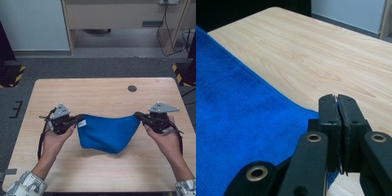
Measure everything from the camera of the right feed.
depth to the surface at column 317, row 10 (mm) = 1737
closer to viewer the surface at column 296, row 67 vs the surface at column 335, row 21 = surface at column 296, row 67
nearer to lens (the surface at column 284, row 72 / the surface at column 382, row 29) = surface at column 284, row 72
camera depth of the surface at column 319, row 72 (mm) = 356
the surface at column 380, row 149 z distance from camera (mm) = 59
